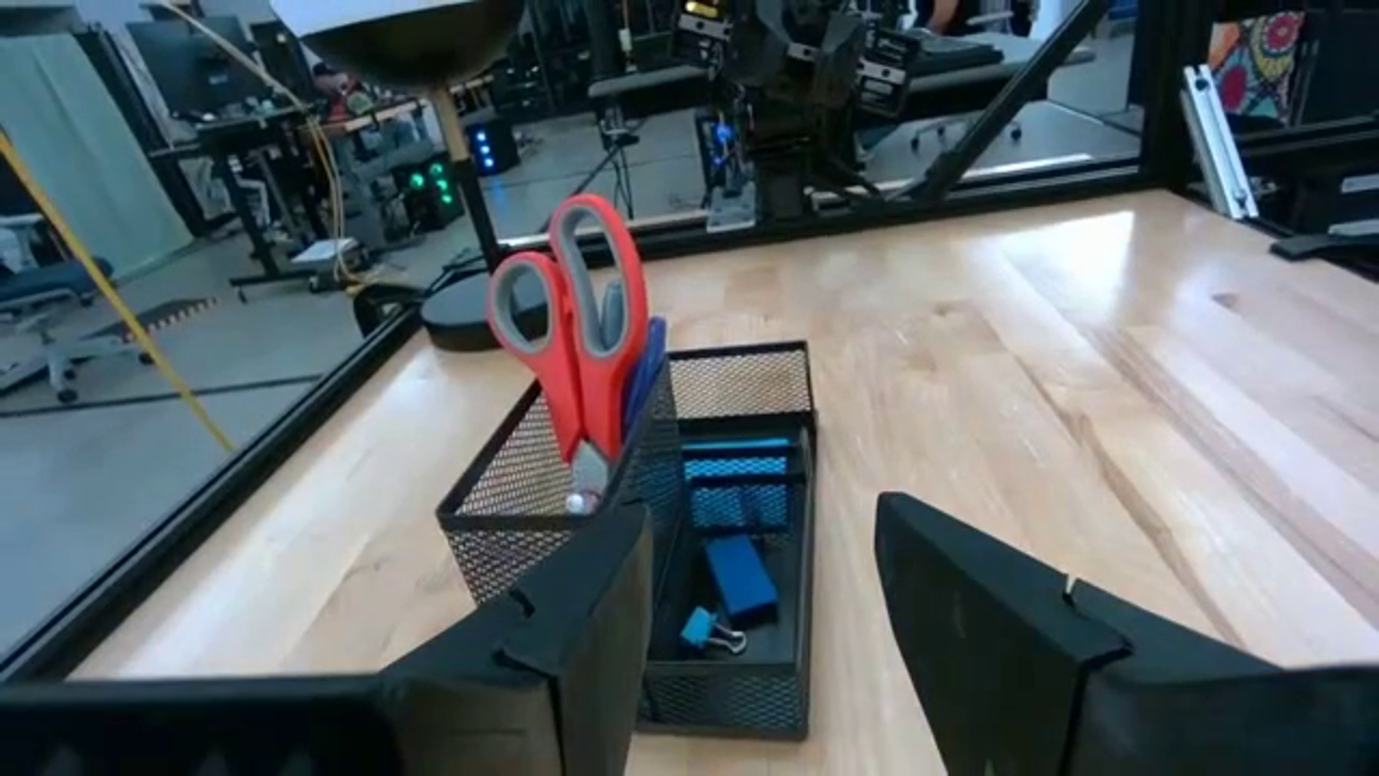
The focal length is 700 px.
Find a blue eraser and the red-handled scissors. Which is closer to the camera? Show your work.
Blue eraser: at (744, 576), depth ≈ 30.4 cm
Red-handled scissors: at (578, 324), depth ≈ 27.4 cm
Comparison: 27.4 < 30.4
Closer to the camera: red-handled scissors
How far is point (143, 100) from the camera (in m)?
4.812
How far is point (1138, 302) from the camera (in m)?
0.479
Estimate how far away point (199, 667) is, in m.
0.320
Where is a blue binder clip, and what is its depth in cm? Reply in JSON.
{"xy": [705, 628], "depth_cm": 28.3}
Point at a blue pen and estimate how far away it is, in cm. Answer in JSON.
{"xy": [649, 373], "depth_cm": 27.9}
